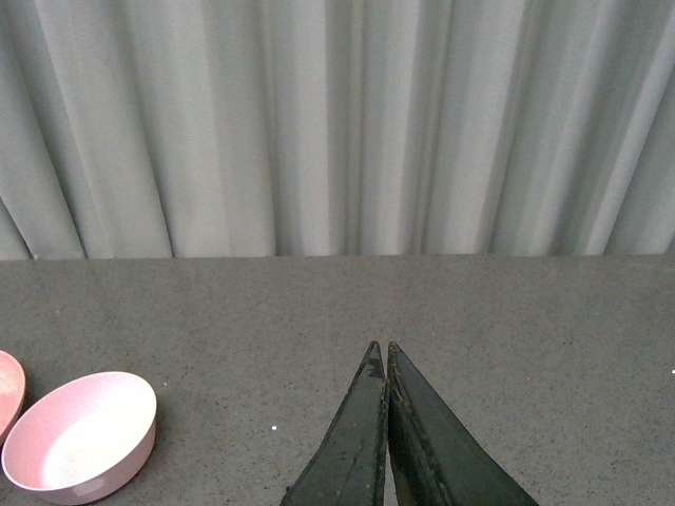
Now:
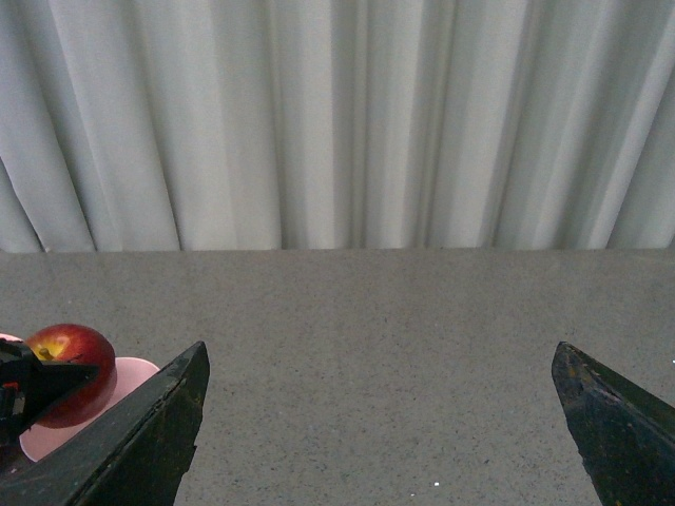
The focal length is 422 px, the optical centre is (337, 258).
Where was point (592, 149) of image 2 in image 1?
[589, 154]
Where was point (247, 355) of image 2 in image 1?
[240, 367]
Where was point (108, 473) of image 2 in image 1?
on the gripper
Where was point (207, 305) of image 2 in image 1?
[199, 314]
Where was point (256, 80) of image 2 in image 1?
[249, 84]
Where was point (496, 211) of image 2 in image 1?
[493, 216]
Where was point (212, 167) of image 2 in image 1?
[204, 172]
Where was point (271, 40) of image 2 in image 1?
[264, 44]
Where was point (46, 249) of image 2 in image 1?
[35, 256]
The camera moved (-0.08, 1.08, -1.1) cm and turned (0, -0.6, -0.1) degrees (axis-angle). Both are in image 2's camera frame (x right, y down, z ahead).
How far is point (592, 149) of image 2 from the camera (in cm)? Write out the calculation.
In image 1: (589, 154)
Lens distortion: small
With the camera's turn undone = (589, 154) rotated by (0, 0.6, 0.1) degrees = (595, 154)
Shift in y = 154 - 149 = 5 px, too small to triangulate
Depth ≈ 69.2 cm
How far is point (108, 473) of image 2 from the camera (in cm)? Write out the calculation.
In image 1: it moves with the camera, so can't triangulate
Depth ≈ 6.4 cm
